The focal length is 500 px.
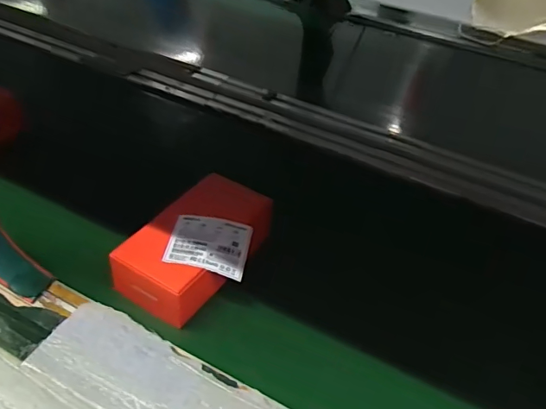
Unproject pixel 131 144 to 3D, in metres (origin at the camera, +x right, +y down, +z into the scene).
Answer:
(-0.295, -0.121, 1.026)

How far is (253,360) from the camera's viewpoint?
0.479 meters

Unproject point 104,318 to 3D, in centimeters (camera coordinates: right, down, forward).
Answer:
(-16.6, 11.3, 46.7)

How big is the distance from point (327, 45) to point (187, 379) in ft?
3.391

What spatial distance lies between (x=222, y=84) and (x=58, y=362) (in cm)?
58.6

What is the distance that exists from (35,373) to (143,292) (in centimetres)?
12.1

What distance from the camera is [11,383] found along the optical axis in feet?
1.343

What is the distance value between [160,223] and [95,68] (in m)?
0.506

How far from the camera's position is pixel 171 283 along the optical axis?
469mm

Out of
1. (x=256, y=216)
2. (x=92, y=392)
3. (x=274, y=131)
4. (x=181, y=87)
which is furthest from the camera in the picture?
(x=181, y=87)

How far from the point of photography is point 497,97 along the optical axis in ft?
2.547

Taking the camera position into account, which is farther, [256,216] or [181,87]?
[181,87]

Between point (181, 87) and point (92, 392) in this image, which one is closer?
point (92, 392)

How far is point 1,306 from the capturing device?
47.1 cm

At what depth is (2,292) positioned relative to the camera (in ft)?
1.584

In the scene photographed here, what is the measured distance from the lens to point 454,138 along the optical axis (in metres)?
0.818

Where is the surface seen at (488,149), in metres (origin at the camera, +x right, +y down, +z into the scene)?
(0.325, -0.079, 0.795)

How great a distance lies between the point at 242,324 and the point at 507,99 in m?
0.534

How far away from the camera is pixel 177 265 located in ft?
1.578

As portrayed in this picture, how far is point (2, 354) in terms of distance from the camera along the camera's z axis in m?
0.432

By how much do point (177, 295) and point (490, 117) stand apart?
568 mm

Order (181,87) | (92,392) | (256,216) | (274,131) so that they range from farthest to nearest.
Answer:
(181,87) > (274,131) > (256,216) > (92,392)
